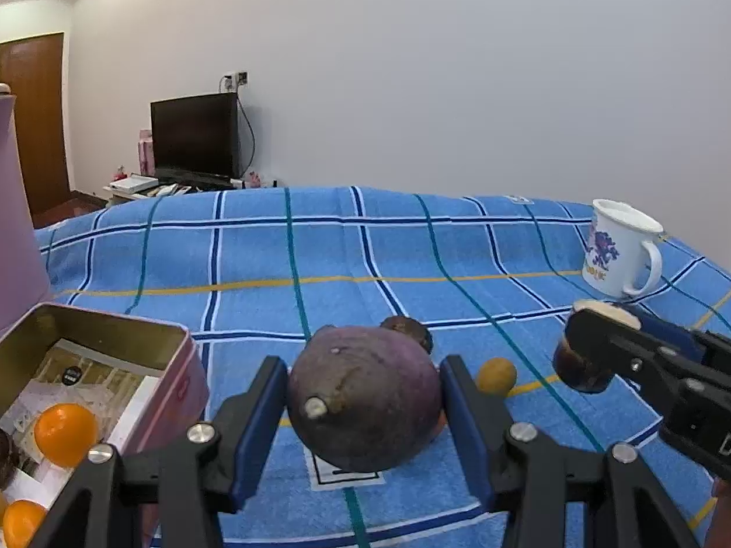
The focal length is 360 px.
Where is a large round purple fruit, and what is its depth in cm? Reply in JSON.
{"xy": [364, 397], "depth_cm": 9.3}
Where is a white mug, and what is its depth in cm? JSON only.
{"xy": [620, 248], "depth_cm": 32.3}
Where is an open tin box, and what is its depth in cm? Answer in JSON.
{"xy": [98, 327], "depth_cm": 19.3}
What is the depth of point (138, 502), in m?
0.061
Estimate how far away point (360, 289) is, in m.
0.326
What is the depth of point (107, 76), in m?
2.091
